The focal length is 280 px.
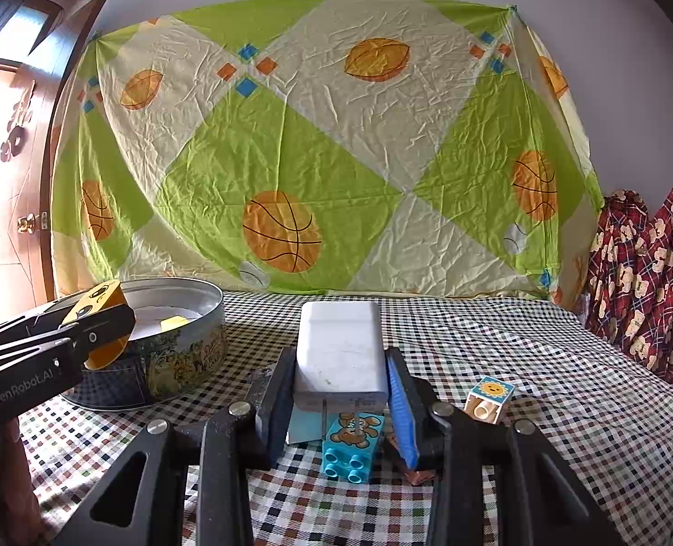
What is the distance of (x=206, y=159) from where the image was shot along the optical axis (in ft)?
1.649

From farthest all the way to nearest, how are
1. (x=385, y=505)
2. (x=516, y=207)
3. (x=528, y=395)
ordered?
(x=516, y=207) > (x=528, y=395) > (x=385, y=505)

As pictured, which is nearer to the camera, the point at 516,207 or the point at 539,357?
the point at 539,357

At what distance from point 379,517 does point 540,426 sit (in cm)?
16.5

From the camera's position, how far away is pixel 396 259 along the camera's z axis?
54.4 centimetres

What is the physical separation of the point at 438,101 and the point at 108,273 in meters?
0.870

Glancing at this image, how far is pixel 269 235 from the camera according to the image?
1.759 ft

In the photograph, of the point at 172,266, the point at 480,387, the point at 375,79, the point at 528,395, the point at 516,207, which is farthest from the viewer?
the point at 172,266

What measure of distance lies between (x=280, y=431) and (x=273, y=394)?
0.012m

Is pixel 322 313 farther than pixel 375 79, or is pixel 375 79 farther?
pixel 375 79

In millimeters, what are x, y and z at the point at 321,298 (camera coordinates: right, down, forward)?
(-31, 51, 567)

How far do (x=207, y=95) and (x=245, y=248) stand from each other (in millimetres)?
358

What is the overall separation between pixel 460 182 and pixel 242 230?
1.455 feet

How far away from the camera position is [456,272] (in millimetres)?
540

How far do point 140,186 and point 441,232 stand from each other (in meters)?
0.680

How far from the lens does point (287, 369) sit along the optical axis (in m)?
0.100

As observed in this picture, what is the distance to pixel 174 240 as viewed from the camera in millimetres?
560

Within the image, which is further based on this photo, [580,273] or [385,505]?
[580,273]

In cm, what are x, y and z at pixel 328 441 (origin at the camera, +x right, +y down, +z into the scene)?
(-0.5, 10.2, 14.9)

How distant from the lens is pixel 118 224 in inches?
21.17

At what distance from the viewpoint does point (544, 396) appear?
0.695 ft

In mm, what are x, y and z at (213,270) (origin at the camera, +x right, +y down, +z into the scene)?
(-270, -7, 579)

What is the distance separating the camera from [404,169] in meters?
0.505
